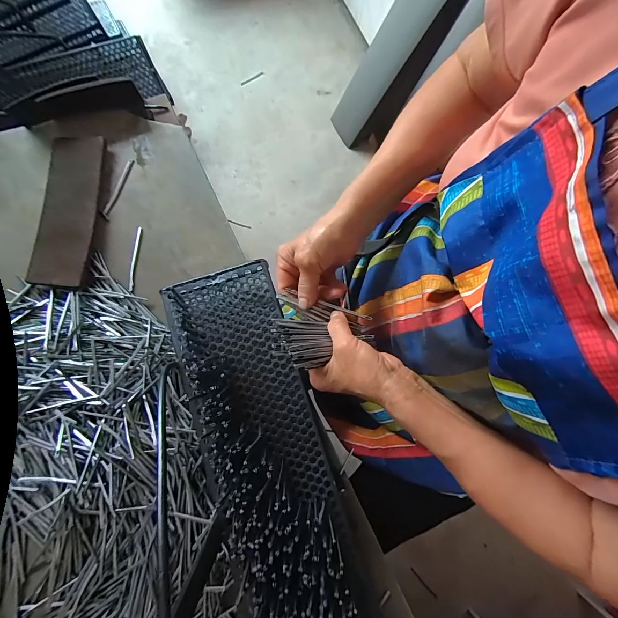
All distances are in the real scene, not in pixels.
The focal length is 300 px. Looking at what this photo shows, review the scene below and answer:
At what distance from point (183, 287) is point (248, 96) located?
42.19 inches

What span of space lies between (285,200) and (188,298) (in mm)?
773

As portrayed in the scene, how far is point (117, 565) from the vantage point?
395 mm

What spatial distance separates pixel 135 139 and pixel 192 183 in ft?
0.418

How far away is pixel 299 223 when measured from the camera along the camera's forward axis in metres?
1.084

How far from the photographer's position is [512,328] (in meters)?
0.179

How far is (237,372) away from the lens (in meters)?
0.391

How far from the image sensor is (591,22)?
0.161 metres

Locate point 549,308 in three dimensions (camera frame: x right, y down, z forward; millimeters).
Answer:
(133, 0, 167)

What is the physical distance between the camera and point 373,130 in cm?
109.5

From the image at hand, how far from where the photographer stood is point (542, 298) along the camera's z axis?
6.66 inches

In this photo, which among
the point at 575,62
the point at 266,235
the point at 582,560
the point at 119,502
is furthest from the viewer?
the point at 266,235

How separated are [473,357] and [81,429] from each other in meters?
0.487

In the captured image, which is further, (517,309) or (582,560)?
(582,560)

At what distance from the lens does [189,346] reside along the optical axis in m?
0.395

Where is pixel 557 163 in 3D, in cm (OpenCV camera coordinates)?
(14.2, -8.3, 17.2)

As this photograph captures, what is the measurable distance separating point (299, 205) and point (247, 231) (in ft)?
0.685

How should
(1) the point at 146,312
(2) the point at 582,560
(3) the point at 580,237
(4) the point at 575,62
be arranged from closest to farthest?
(3) the point at 580,237 → (4) the point at 575,62 → (2) the point at 582,560 → (1) the point at 146,312

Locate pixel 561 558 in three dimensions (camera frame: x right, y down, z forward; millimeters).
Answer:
(201, 198, 240)

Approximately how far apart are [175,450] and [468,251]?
0.423 meters

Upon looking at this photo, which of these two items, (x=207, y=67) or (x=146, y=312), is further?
(x=207, y=67)

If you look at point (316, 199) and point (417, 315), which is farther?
point (316, 199)

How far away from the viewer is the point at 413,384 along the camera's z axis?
304mm
